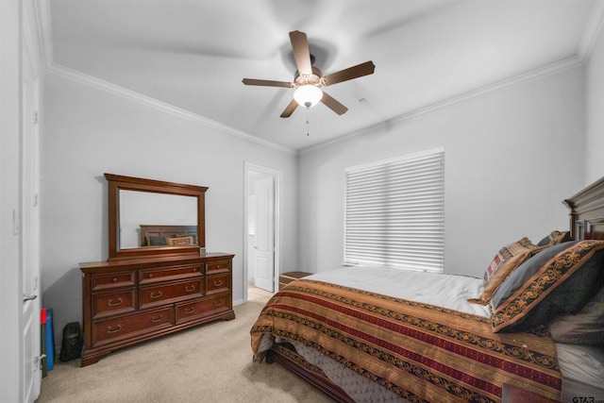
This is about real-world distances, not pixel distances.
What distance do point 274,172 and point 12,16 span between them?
3659 millimetres

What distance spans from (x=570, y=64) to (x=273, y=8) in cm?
284

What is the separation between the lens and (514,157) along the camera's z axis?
267cm

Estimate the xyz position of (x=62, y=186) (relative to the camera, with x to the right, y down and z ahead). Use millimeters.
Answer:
(-2440, -154, 2520)

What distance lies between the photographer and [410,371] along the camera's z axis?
1369mm

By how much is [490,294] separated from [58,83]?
13.7ft

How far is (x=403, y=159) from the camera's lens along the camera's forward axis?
3.59m

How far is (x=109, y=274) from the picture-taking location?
7.91ft

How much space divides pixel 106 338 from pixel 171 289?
67cm

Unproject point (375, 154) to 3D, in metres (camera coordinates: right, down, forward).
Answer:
(1.15, -0.74, 3.90)

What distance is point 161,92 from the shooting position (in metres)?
2.91

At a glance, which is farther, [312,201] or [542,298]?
[312,201]

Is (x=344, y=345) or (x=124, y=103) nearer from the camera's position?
(x=344, y=345)

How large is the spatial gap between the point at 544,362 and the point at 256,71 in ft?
9.41

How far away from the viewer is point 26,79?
174 centimetres

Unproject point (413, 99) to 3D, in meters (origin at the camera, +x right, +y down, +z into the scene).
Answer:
(1.39, -1.27, 3.07)

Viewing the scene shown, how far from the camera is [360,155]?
4086mm

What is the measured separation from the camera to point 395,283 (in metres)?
2.24

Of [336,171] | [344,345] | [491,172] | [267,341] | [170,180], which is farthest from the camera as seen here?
[336,171]

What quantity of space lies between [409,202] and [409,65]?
1821 millimetres

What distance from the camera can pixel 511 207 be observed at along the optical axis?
8.75 feet

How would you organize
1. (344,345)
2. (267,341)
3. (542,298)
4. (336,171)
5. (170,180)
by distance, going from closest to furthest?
(542,298), (344,345), (267,341), (170,180), (336,171)

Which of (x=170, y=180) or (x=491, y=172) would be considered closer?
(x=491, y=172)
